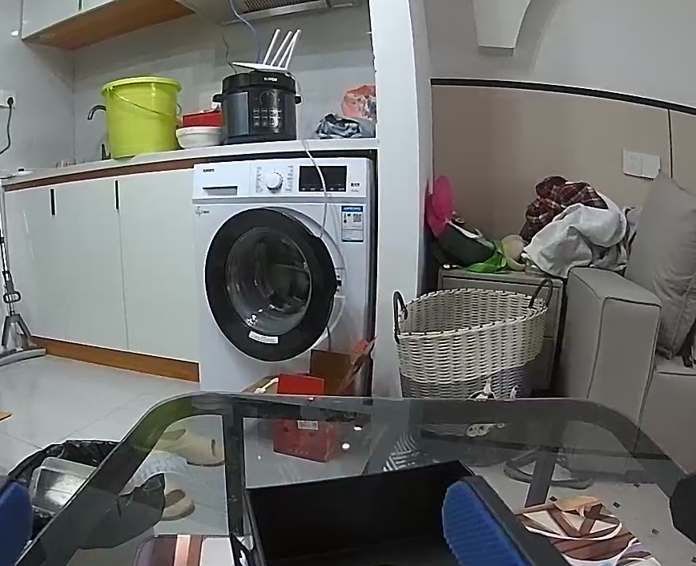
### How far does the camera sit from point column 91, row 216? Measure in m.
1.80 m, roughly.

### Estimate the distance from the camera to point column 474, row 36. Measure in m.
It's roughly 1.81 m from the lens.

### How far is it from point column 363, row 38 over to point column 105, row 45? Measure in m.
It's about 1.39 m.

